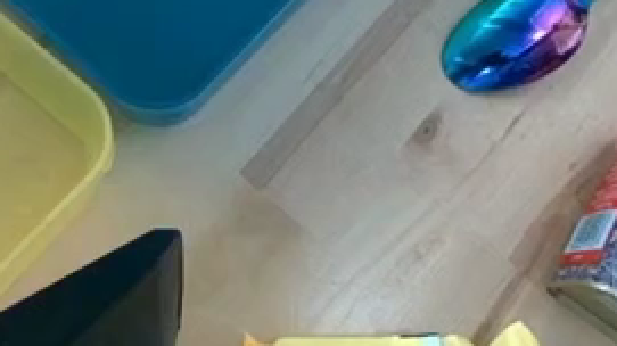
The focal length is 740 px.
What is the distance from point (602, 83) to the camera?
1.086ft

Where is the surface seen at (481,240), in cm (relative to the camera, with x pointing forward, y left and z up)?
(30.8, -7.3, -2.8)

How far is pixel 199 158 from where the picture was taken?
0.965ft

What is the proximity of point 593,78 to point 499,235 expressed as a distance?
0.289 feet

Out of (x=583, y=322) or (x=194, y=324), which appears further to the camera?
(x=583, y=322)

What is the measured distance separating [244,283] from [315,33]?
108 mm

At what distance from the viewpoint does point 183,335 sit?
0.282m

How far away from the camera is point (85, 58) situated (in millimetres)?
294

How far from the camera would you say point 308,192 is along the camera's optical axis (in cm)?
29.9

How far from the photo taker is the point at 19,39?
0.228m

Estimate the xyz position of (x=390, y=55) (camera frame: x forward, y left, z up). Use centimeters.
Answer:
(31.6, -3.6, 5.1)

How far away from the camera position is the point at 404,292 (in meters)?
0.299

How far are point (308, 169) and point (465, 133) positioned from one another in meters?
0.071

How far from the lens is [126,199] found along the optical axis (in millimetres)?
287

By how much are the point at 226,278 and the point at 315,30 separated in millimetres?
109

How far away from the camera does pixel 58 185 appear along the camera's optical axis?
0.928 ft

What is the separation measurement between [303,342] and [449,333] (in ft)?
0.207

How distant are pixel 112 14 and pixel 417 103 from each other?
131 mm

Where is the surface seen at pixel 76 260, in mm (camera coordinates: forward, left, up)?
(280, 86, -32)
